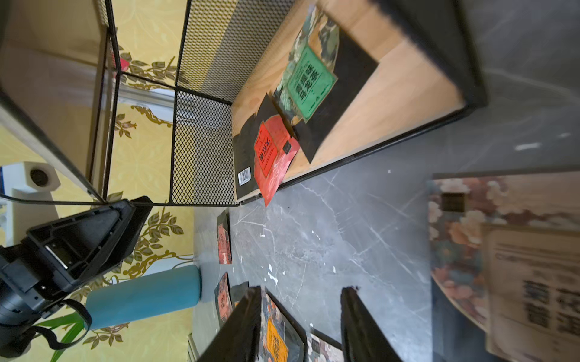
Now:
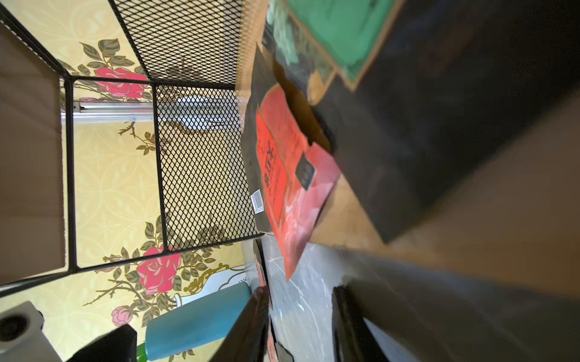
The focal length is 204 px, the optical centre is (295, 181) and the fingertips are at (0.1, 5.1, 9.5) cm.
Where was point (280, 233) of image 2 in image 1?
[265, 182]
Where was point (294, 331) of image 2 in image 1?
[252, 260]
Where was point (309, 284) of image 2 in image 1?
[272, 215]
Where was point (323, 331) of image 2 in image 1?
[277, 236]
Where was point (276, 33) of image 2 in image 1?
[282, 97]
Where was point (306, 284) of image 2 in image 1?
[269, 217]
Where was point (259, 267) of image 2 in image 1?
[223, 234]
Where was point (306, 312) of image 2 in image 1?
[266, 236]
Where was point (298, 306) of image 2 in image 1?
[261, 236]
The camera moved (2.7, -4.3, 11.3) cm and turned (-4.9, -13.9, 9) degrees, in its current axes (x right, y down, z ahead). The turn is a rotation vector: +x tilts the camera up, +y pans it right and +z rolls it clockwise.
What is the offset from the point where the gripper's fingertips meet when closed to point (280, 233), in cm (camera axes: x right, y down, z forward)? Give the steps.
Same point in image 1: (265, 182)
Lens distortion: small
With the camera's turn undone = (265, 182) rotated by (4.9, 13.9, -9) degrees = (314, 165)
Parallax in y = 165 - 233 = -68 px
Pixels from centre = 165 - 181 = -16 px
Depth = (focal length · move down - pixels from centre · move ahead) / parallax = (204 · (-4.3) - (-16) · 11.3) / (-68) = (-877.2 - (-180.8)) / (-68) = -696.4 / (-68) = 10.2 cm
Right of the camera ≈ -0.8 cm
Down from the camera ≈ 2.4 cm
Offset = (right, down, depth) - fingertips = (-0.8, 2.4, 10.2) - (0.1, 5.1, 9.5) = (-0.9, -2.7, 0.7) cm
Would the fingertips close on that exact spot? no
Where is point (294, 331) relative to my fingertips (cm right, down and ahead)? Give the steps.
Same point in image 1: (252, 260)
Lens distortion: small
With the camera's turn undone = (252, 260) rotated by (4.9, 13.9, -9) degrees = (313, 241)
Parallax in y = 241 - 331 = -90 px
Pixels from centre = 241 - 181 = 60 px
Depth = (focal length · move down - pixels from centre · move ahead) / parallax = (204 · (-4.3) - 60 · 11.3) / (-90) = (-877.2 - 678) / (-90) = -1555.2 / (-90) = 17.3 cm
Right of the camera ≈ -0.1 cm
Down from the camera ≈ 11.9 cm
Offset = (right, down, depth) - fingertips = (-0.1, 11.9, 17.3) - (0.1, 5.1, 9.5) = (-0.2, 6.8, 7.8) cm
Would the fingertips close on that exact spot? no
